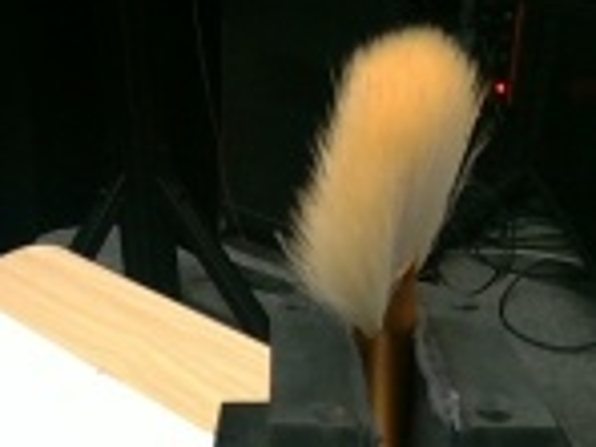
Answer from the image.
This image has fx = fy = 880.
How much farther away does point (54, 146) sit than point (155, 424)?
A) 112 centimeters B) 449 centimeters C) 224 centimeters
A

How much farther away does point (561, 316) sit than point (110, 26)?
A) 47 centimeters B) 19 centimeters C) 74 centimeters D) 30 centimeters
D

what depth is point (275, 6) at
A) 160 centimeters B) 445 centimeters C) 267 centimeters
A

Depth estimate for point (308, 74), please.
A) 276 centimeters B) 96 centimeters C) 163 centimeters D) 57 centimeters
C

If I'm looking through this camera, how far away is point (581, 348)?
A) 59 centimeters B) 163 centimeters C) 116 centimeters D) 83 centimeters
B

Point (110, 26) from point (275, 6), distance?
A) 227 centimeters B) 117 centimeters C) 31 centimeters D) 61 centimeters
C

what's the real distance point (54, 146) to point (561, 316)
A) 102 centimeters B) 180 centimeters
A

